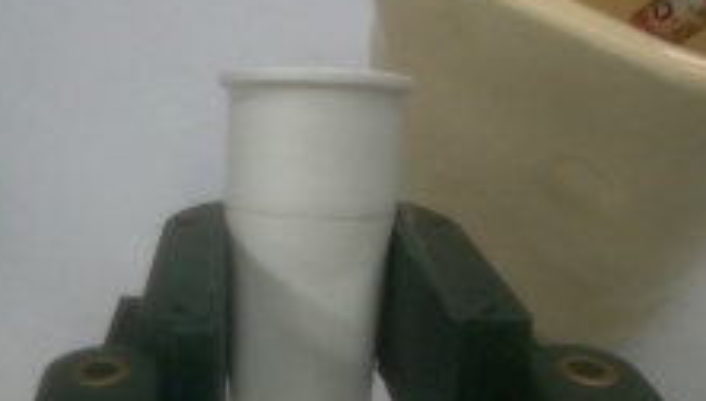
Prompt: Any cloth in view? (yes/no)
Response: no

Prompt: Can the camera see the cup right now? (yes/no)
Response: yes

Prompt: 9 inches: is point x=526, y=291 farther than that from the camera? (yes/no)
Response: no

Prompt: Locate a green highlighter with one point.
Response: not in this picture

Prompt: Locate a white tube with one point.
Response: x=306, y=259

Prompt: Distance of point x=542, y=14 relative to point x=580, y=281 (inches)? Round it.
Response: 3 inches

